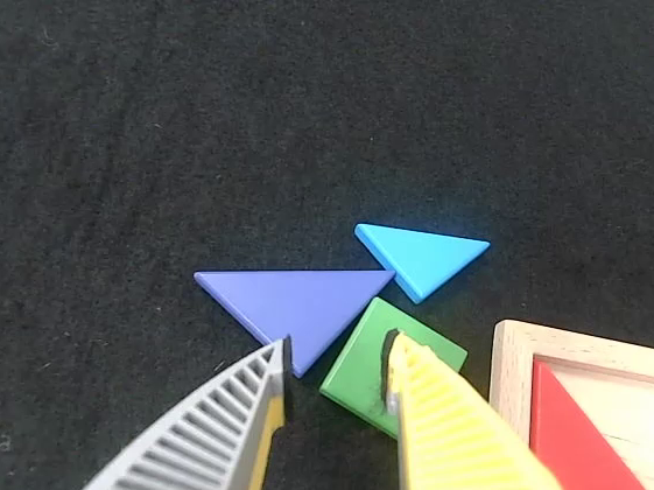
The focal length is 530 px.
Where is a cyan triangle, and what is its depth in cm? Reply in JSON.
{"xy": [426, 258], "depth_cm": 18.2}
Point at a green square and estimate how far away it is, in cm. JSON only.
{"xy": [361, 363], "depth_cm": 16.4}
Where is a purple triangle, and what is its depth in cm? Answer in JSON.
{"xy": [299, 301], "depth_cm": 17.0}
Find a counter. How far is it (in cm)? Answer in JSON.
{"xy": [135, 117], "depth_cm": 19.8}
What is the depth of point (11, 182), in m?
0.185
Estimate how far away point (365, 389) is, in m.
0.162
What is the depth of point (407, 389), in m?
0.117
